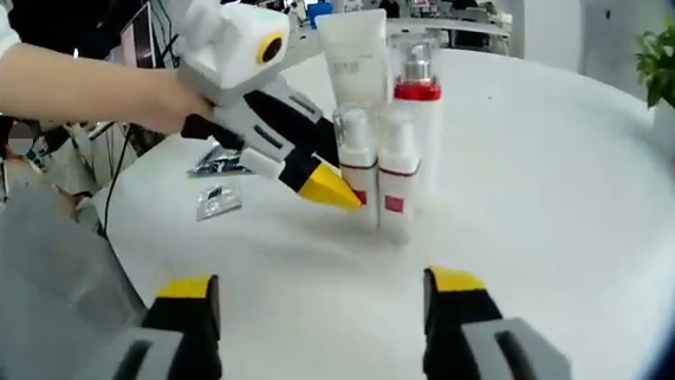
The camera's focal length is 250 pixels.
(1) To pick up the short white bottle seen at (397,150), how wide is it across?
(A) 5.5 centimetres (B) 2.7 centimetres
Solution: B
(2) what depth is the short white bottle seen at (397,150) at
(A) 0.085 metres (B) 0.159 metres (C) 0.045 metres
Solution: B
